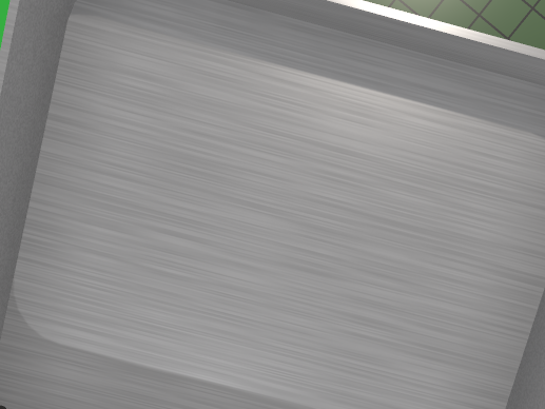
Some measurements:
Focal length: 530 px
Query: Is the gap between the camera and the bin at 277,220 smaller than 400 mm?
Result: Yes.
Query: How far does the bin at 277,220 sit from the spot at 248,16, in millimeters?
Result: About 104 mm, straight-line.
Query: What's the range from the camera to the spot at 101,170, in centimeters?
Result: Maybe 27.6 cm.
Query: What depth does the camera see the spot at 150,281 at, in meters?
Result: Somewhere near 0.282 m.
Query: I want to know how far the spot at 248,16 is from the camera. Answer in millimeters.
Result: The depth is 265 mm.
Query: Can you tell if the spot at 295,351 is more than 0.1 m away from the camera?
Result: Yes.
